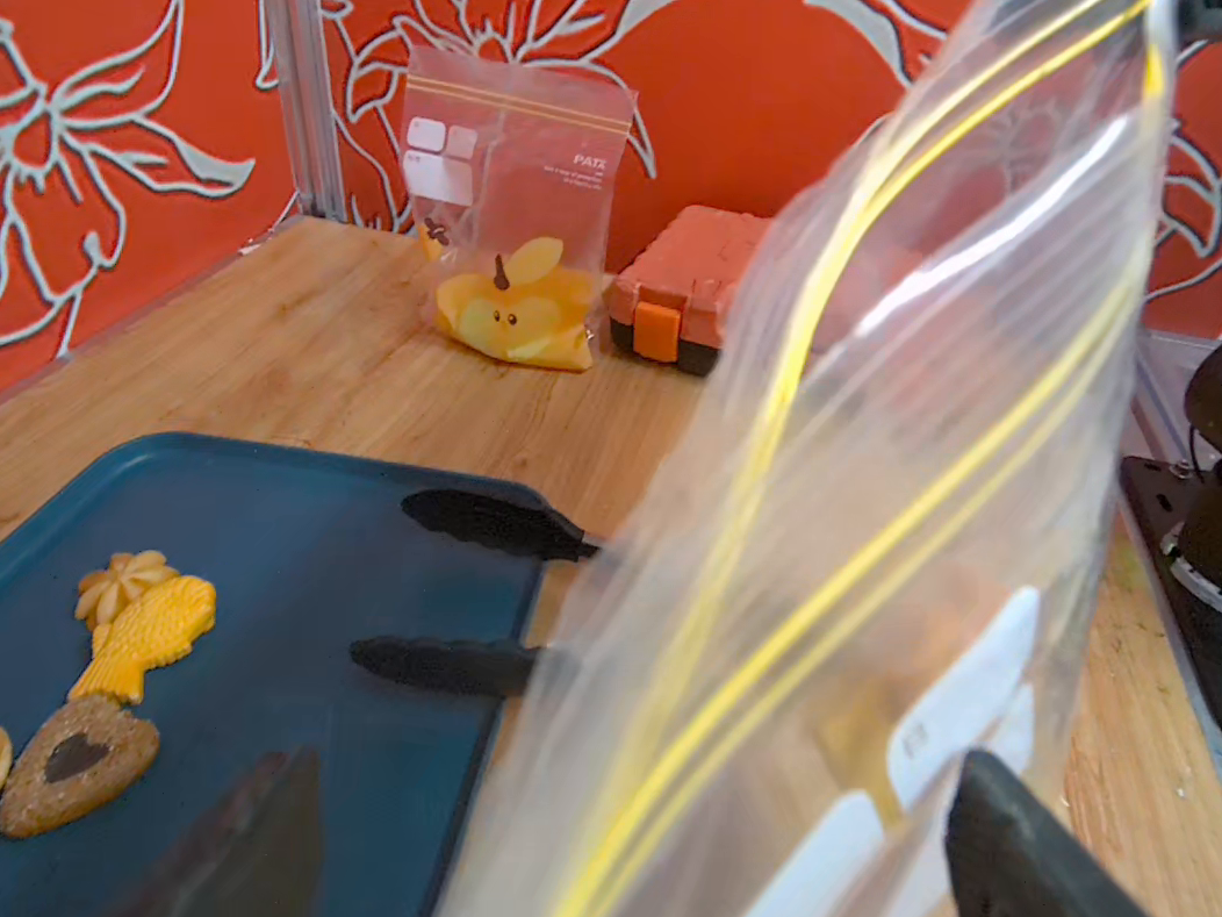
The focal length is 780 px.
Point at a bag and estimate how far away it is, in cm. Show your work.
Location: (512, 149)
Edges: (477, 349), (525, 67)
Span in the image = sqrt((525 - 477)^2 + (349 - 67)^2) = 286 px
True span: about 19.0 cm
Depth = focal length * true span / span in the image = 780 * 19.0 / 286 = 51.8 cm
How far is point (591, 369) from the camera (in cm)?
58.1
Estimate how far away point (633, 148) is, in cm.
74.7
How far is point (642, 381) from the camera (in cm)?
57.3
